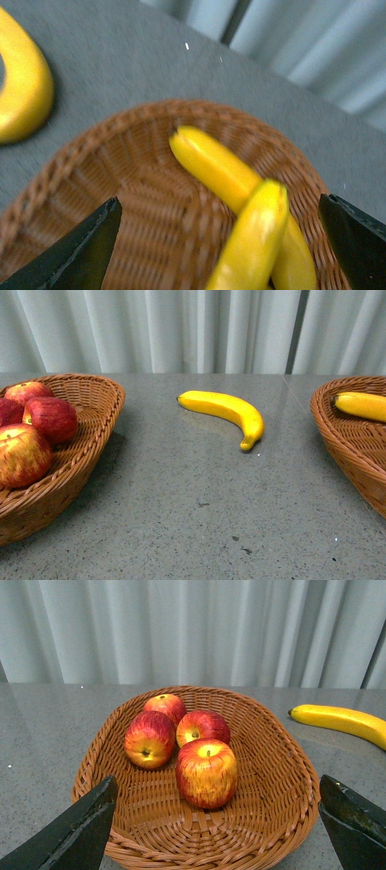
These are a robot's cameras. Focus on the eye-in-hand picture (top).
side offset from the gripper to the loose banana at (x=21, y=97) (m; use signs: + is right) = -0.166
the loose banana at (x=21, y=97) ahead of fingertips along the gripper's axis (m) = 0.135
